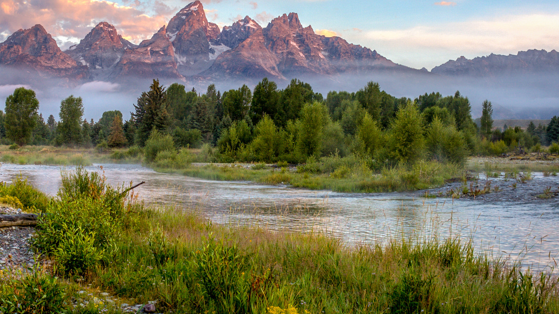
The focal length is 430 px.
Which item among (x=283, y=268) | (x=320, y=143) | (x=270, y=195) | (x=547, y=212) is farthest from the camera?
(x=320, y=143)

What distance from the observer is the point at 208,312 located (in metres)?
4.77

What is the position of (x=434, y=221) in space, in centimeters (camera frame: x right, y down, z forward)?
(494, 208, 1467)

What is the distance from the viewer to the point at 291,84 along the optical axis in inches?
2630

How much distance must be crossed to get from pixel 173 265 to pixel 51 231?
2.35 m

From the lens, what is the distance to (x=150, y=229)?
816 cm

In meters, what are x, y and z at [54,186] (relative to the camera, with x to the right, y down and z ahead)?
(-12.81, 1.69, 23.00)

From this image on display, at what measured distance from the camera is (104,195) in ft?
32.8

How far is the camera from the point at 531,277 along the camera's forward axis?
19.0 ft

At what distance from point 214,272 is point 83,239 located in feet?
9.33

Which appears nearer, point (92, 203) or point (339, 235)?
point (92, 203)

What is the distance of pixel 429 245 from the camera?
8085mm

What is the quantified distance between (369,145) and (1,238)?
36794mm

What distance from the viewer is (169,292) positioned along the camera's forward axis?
5.54 meters

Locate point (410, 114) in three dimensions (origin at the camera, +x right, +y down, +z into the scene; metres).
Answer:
(10.56, -3.53, 36.40)

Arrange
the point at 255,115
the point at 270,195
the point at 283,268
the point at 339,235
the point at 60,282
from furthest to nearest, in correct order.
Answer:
1. the point at 255,115
2. the point at 270,195
3. the point at 339,235
4. the point at 283,268
5. the point at 60,282

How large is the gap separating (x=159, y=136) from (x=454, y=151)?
35237 millimetres

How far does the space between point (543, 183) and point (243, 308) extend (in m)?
27.1

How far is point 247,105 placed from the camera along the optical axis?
2720 inches

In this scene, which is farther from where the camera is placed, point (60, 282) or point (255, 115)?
point (255, 115)

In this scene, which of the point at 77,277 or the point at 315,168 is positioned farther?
the point at 315,168

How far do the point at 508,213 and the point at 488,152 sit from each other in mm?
62137

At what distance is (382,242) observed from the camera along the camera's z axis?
1121 centimetres
